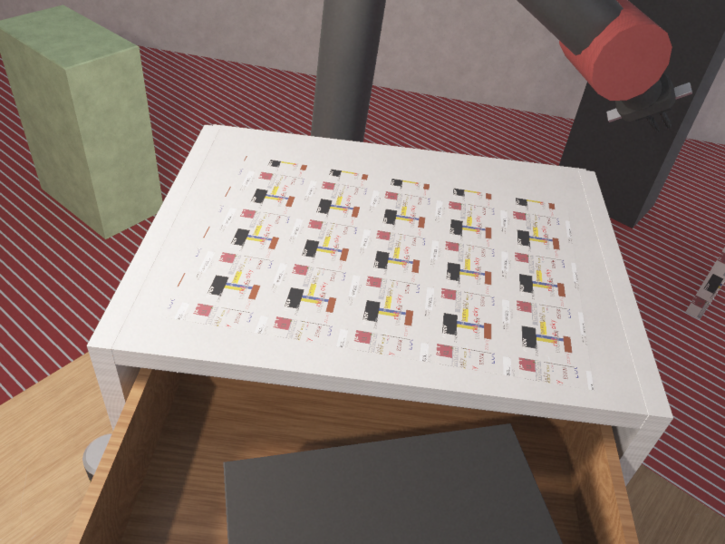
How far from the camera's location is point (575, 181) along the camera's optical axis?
2.025 feet

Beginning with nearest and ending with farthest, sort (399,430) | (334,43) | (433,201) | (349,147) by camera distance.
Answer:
1. (399,430)
2. (433,201)
3. (349,147)
4. (334,43)

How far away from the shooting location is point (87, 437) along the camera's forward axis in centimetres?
86.3

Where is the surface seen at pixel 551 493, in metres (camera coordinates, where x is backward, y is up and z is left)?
(-0.487, -0.166, -0.142)

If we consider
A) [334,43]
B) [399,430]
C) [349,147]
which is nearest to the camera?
[399,430]

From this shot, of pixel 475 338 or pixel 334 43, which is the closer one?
pixel 475 338

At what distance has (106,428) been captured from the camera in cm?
87.6

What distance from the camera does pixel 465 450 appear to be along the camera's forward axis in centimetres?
41.7

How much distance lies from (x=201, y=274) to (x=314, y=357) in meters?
0.114

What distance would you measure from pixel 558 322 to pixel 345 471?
7.57 inches

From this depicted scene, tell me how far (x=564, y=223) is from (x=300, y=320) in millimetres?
257

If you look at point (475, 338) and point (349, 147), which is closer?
point (475, 338)

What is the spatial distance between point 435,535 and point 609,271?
0.265m

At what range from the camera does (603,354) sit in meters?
0.457

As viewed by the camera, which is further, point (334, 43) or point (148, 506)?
point (334, 43)

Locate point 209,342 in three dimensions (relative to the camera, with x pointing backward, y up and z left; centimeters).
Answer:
(-43.4, -4.7, 10.2)

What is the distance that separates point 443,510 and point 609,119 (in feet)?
2.186

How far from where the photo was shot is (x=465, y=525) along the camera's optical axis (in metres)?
0.379

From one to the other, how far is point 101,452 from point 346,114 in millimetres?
470

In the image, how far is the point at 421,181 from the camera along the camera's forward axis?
59.5cm

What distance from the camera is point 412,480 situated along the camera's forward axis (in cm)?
39.8

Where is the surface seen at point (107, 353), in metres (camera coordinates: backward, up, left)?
(-0.426, -0.053, 0.167)

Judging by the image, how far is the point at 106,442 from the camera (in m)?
0.712
